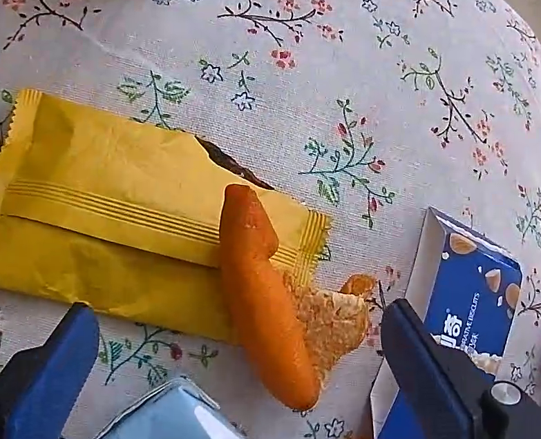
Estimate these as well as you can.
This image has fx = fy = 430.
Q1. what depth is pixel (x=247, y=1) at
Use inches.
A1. About 7 inches from the camera.

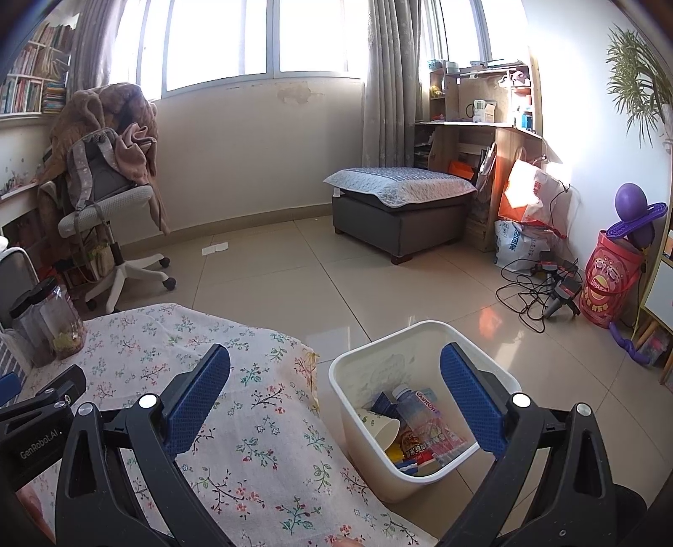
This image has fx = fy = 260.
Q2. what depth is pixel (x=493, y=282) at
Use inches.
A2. About 39 inches from the camera.

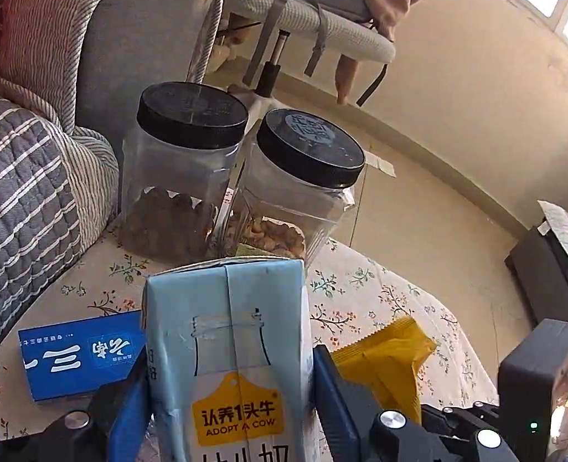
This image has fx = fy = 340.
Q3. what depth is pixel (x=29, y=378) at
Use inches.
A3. About 6 inches from the camera.

